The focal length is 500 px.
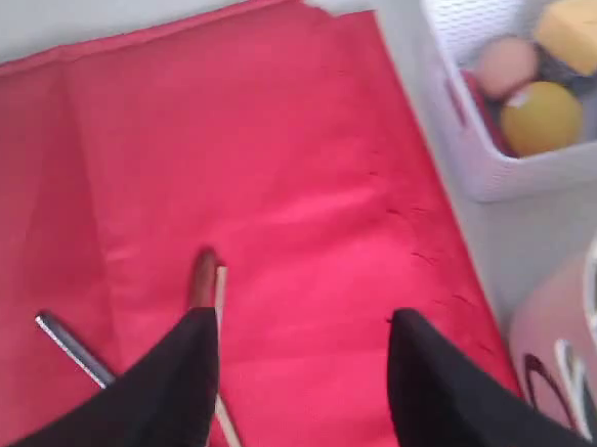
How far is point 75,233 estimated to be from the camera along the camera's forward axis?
1.304 ft

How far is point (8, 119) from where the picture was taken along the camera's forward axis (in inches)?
17.27

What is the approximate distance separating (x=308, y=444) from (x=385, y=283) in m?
0.121

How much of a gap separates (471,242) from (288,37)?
0.242 m

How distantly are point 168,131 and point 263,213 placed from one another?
113 mm

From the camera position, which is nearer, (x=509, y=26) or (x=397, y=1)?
(x=509, y=26)

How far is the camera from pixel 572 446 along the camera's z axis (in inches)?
2.63

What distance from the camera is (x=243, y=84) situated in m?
0.442

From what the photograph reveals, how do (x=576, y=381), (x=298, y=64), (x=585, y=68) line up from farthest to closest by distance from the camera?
(x=298, y=64)
(x=585, y=68)
(x=576, y=381)

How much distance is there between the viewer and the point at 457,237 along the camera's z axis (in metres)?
0.383

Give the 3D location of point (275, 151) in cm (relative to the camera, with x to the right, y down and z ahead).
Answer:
(-1.9, -6.0, 41.8)

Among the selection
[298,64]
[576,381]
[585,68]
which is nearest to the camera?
[576,381]

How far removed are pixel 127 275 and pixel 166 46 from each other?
0.216m

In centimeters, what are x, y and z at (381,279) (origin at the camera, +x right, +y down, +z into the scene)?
(6.1, 4.2, 37.5)

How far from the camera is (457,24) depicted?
0.387 metres

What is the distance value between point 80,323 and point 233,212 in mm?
137

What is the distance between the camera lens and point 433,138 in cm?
41.7

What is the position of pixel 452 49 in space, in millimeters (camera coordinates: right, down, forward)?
(127, -144, 413)

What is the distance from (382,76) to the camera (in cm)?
43.3

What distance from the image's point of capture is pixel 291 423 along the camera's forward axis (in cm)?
34.3

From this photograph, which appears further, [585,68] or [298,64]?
[298,64]

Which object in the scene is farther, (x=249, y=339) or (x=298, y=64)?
(x=298, y=64)

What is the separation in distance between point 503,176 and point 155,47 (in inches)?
12.75
